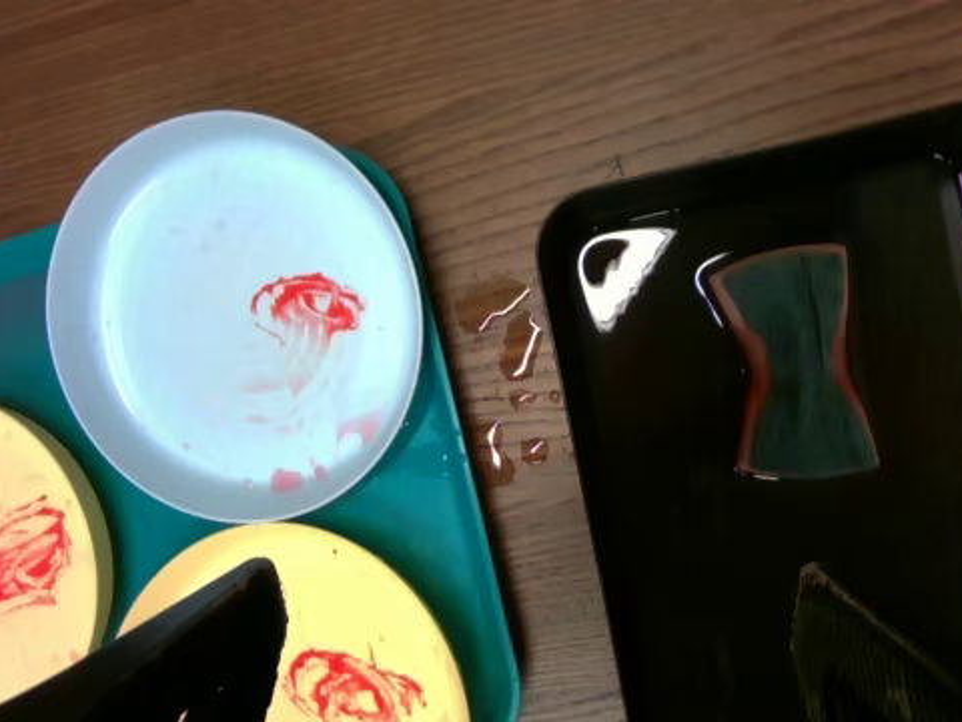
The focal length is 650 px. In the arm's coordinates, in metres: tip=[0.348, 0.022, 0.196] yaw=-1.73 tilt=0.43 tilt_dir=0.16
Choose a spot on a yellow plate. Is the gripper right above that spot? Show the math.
Yellow plate: pixel (365, 664)
Spot straight below the gripper: (601, 424)
Gap right in the image ≈ -0.109 m
Gap up in the image ≈ -0.114 m
Image right, in the arm's axes = (cos(yaw), sin(yaw)) = (cos(-1.73), sin(-1.73)) = (-0.159, -0.987)
Image up, in the arm's axes = (-sin(yaw), cos(yaw)) = (0.987, -0.159)
Move = gap right × image right + gap up × image up = -0.109 × (-0.159, -0.987) + (-0.114) × (0.987, -0.159) = (-0.095, 0.126) m
Target = tip + move = (0.348, 0.022) + (-0.095, 0.126) = (0.253, 0.148) m
Length of the move = √((-0.095)² + 0.126²) = 0.158 m
Lined up (within 0.02 m)? 0.158 ≥ 0.02, so no
